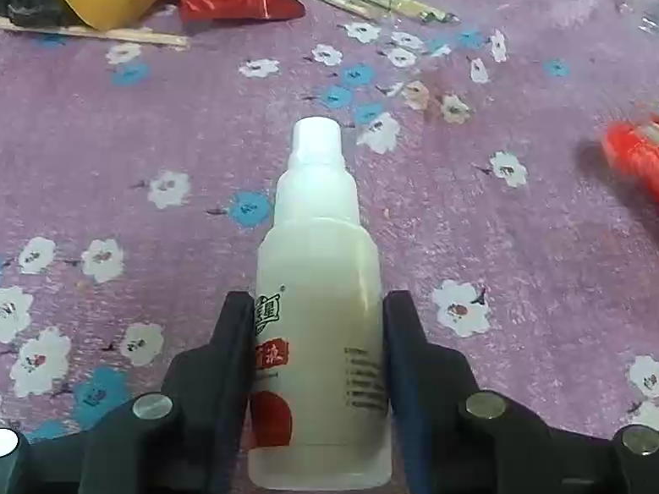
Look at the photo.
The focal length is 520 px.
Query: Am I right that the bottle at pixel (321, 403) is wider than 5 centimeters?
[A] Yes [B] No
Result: [B] No
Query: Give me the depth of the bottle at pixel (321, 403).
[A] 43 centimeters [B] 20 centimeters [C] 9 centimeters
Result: [C] 9 centimeters
